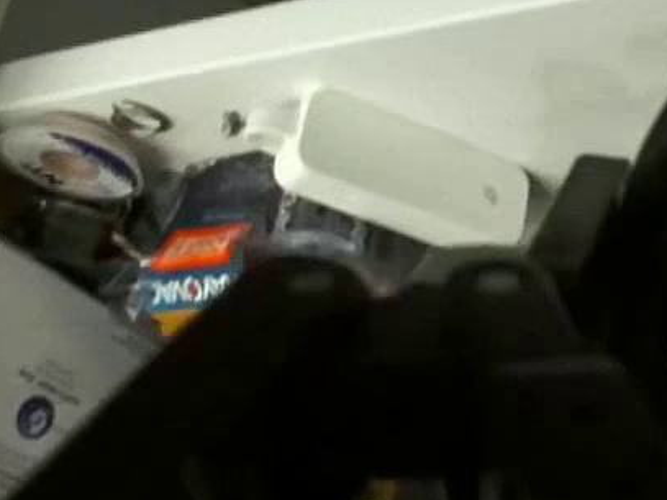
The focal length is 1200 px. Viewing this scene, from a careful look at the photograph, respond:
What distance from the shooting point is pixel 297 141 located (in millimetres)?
324

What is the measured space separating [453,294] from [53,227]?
0.305 m

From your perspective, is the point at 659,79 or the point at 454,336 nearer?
the point at 454,336

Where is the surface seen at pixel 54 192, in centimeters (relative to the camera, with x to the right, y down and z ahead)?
(-9.1, -1.9, 40.3)

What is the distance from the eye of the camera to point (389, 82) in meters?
0.325

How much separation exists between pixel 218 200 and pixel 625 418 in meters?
0.285

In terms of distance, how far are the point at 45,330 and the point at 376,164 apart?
118 millimetres

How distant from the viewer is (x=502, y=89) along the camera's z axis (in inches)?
12.52

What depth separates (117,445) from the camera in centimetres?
10.0

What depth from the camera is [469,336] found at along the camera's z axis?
4.54 inches

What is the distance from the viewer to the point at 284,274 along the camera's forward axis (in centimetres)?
12.3

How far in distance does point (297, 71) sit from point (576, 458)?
0.813 feet

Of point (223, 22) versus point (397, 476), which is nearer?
point (397, 476)

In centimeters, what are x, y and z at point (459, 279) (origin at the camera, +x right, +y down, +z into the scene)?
(1.3, 0.3, 12.6)

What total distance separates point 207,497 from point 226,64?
0.247 meters

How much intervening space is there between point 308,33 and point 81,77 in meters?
0.085

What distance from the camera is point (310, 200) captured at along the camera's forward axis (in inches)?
13.71

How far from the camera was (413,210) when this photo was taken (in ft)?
1.077

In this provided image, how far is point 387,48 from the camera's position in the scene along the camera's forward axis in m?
0.312

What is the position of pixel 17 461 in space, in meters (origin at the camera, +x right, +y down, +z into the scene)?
(-0.092, 0.062, 0.366)
